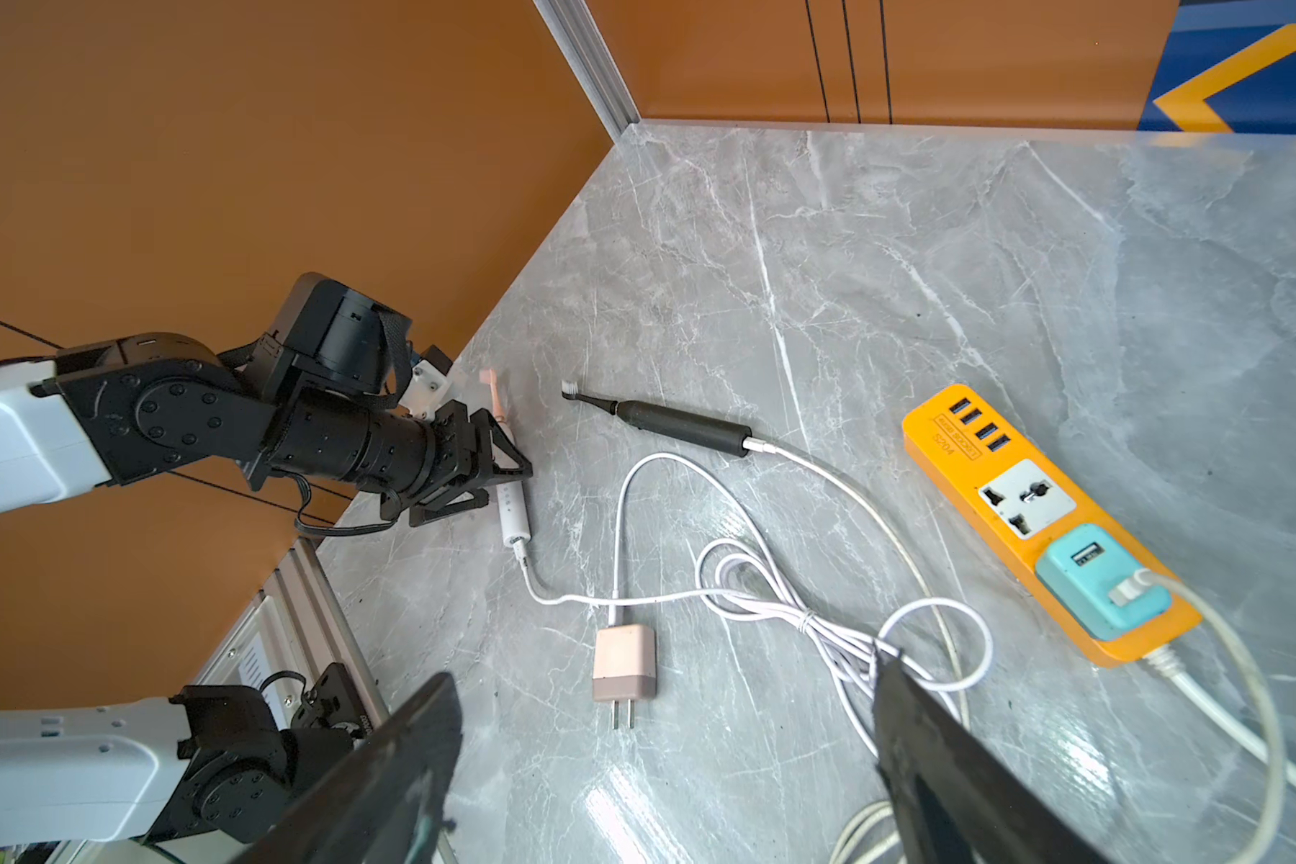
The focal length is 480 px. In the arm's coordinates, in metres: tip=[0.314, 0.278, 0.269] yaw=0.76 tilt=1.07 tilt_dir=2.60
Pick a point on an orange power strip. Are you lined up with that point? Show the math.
Orange power strip: at (979, 460)
Going straight down, the gripper lands at: (856, 726)
Gap right in the image ≈ 0.101 m
Gap up in the image ≈ 0.131 m
Image right, in the arm's axes = (cos(yaw), sin(yaw)) = (cos(0.76), sin(0.76)) = (0.725, 0.689)
Image up, in the arm's axes = (-sin(yaw), cos(yaw)) = (-0.689, 0.725)
Move = gap right · image right + gap up · image up = 0.101 · (0.725, 0.689) + 0.131 · (-0.689, 0.725) = (-0.017, 0.165) m
Target = tip + move = (0.314, 0.278) + (-0.017, 0.165) = (0.297, 0.443) m
Distance to move = √((-0.017)² + 0.165²) = 0.166 m
Lined up (within 0.02 m)? 0.166 ≥ 0.02, so no
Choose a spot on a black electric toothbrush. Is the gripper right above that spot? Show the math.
Black electric toothbrush: at (677, 424)
Going straight down, the gripper lands at: (856, 726)
Gap right in the image ≈ -0.107 m
Gap up in the image ≈ 0.211 m
Image right, in the arm's axes = (cos(yaw), sin(yaw)) = (cos(0.76), sin(0.76)) = (0.725, 0.689)
Image up, in the arm's axes = (-sin(yaw), cos(yaw)) = (-0.689, 0.725)
Move = gap right · image right + gap up · image up = -0.107 · (0.725, 0.689) + 0.211 · (-0.689, 0.725) = (-0.223, 0.079) m
Target = tip + move = (0.314, 0.278) + (-0.223, 0.079) = (0.091, 0.357) m
Distance to move = √((-0.223)² + 0.079²) = 0.237 m
Lined up (within 0.02 m)? 0.237 ≥ 0.02, so no
